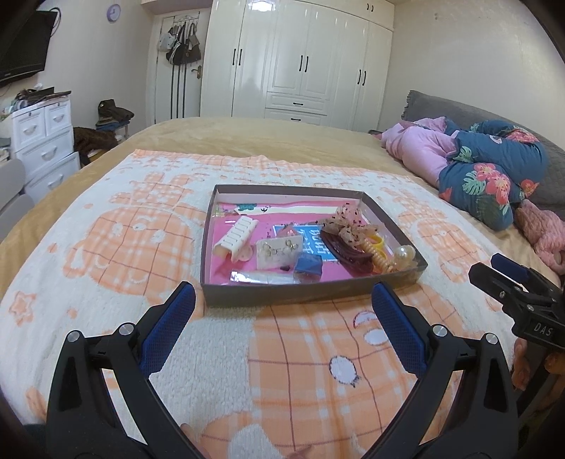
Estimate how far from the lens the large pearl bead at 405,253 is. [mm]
275 mm
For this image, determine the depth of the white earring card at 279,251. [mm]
271 mm
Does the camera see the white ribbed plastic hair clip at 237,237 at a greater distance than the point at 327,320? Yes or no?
yes
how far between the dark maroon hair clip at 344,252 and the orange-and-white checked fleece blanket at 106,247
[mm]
358 mm
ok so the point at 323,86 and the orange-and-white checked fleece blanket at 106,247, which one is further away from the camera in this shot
the point at 323,86
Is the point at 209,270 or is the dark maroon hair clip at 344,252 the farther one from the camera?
the dark maroon hair clip at 344,252
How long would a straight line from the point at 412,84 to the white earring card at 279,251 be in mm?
2780 mm
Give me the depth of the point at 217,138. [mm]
853 mm
